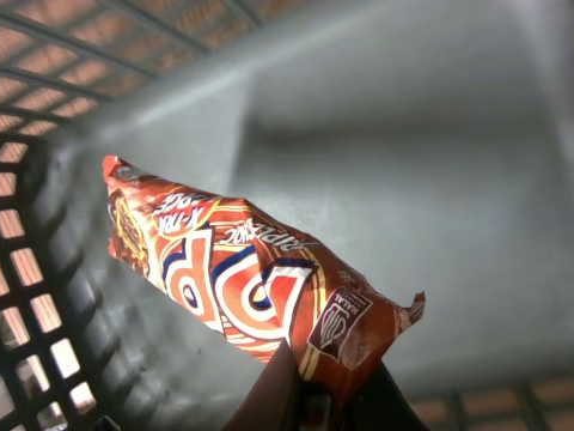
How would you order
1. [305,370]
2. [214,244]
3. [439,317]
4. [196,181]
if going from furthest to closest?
[196,181] > [439,317] > [214,244] > [305,370]

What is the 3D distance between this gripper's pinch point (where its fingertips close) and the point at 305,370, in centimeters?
2.5

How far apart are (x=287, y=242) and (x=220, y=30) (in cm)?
14.3

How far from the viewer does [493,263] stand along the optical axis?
0.657 feet

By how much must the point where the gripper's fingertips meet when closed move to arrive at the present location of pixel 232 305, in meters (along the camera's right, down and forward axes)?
(-0.020, -0.012, 0.002)

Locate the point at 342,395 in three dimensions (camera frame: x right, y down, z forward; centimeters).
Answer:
(1.0, 3.1, 6.7)

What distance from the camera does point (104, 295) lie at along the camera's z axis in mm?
295

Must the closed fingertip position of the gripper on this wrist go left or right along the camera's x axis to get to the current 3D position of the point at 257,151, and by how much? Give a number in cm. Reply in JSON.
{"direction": "left", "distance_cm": 2.4}

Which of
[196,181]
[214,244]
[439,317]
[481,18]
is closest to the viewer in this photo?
[214,244]

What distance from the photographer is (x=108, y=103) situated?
236mm

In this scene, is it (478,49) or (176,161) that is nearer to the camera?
(478,49)

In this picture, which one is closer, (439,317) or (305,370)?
(305,370)

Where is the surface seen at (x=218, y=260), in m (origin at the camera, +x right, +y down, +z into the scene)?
(-0.017, 0.011, 0.101)

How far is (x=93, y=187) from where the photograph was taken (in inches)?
11.00

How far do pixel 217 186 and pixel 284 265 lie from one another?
0.167 m

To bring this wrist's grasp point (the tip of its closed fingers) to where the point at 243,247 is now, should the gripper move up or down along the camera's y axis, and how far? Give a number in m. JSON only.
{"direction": "up", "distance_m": 0.026}

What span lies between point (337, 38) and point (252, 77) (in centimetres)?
5.3

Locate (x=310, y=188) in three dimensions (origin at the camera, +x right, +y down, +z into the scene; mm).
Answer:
(14, -16, 228)

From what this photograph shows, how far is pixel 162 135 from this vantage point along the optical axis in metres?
0.253

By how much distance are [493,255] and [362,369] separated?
6.50 inches

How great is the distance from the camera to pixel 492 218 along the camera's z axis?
0.197m

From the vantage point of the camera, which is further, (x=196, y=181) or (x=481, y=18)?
(x=196, y=181)

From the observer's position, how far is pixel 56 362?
10.76 inches

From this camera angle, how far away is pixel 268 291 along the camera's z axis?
0.087 metres

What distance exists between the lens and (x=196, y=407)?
28.6 cm

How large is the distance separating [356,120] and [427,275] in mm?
96

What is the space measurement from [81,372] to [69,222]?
107 millimetres
